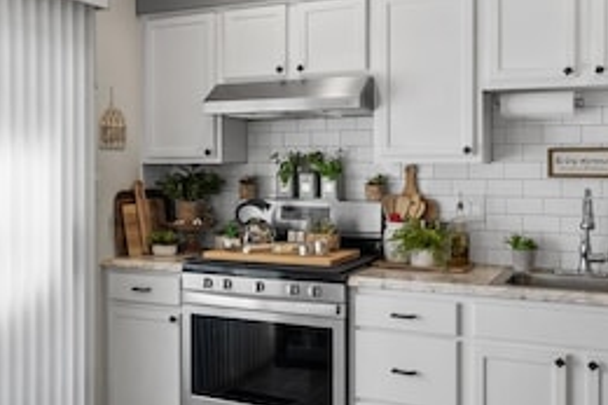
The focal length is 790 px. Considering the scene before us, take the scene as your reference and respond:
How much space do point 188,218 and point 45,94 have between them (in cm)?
110

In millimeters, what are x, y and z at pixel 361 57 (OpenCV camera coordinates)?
(259, -689, 3757)

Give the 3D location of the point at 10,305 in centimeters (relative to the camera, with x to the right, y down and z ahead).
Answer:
(-125, 44, 324)

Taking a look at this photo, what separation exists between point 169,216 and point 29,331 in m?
1.18

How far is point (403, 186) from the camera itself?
4.03 m

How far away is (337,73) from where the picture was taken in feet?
12.4

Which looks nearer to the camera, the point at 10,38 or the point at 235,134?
the point at 10,38

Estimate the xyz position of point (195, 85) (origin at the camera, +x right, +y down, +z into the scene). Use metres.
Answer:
(-0.58, -0.62, 4.09)

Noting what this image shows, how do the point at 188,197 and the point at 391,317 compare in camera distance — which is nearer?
the point at 391,317

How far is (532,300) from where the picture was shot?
3.23 metres

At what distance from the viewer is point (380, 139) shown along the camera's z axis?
3.76m

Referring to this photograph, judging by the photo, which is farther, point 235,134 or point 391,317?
point 235,134

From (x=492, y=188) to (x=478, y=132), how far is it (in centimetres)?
41

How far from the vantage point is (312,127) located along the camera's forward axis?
417 cm

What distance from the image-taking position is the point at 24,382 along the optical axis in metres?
3.33

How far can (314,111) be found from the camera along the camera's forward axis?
149 inches

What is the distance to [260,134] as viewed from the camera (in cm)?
429

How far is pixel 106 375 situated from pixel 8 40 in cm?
179

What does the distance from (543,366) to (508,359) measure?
0.13 m

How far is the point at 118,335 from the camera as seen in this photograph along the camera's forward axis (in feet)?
12.9

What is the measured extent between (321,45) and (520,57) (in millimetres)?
911
